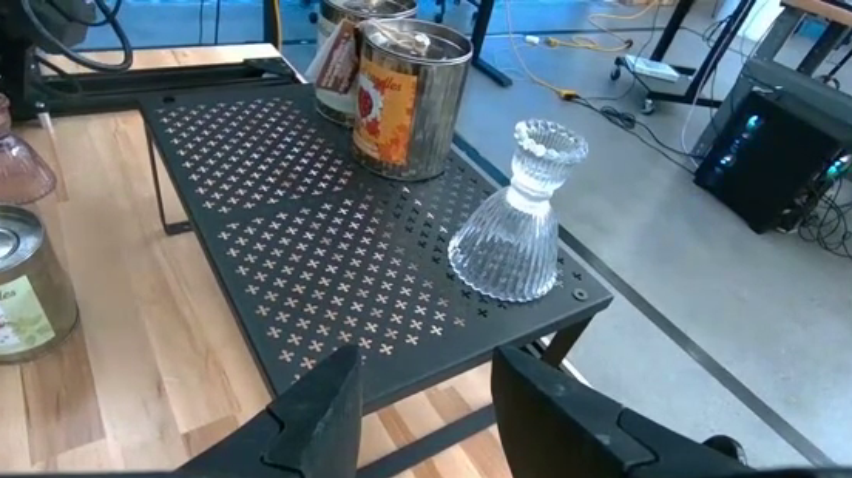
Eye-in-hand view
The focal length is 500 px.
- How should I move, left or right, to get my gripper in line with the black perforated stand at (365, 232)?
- Left, judging by the image.
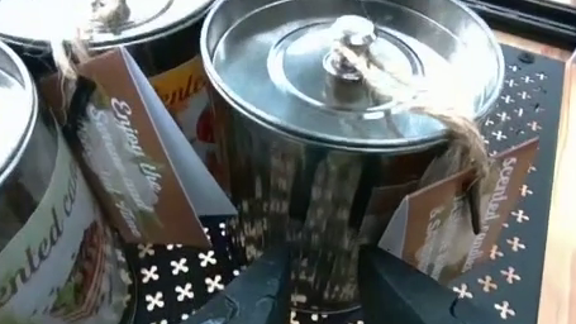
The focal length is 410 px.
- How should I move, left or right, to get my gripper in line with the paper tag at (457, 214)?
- Right, judging by the image.
